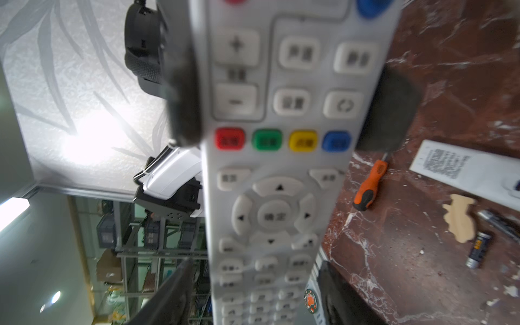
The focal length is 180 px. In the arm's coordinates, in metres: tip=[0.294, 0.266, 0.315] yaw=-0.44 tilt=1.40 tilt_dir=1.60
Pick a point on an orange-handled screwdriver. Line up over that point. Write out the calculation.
Orange-handled screwdriver: pixel (368, 188)
Spot straight below the gripper: right of the image
Offset right in the image ≈ -0.116 m
Offset up in the image ≈ 0.152 m
Image right, in the arm's axes = (cos(yaw), sin(yaw)) = (cos(-0.44), sin(-0.44)) = (0.905, -0.426)
Image up, in the arm's axes = (-sin(yaw), cos(yaw)) = (0.426, 0.905)
Move = offset right × image right + offset up × image up = -0.116 × (0.905, -0.426) + 0.152 × (0.426, 0.905) = (-0.040, 0.187) m
Target = tip + move = (0.294, 0.266) + (-0.040, 0.187) = (0.254, 0.453) m
Distance to move = √((-0.040)² + 0.187²) = 0.191 m
Lined up to begin with (within 0.02 m)? 0.191 ≥ 0.02, so no
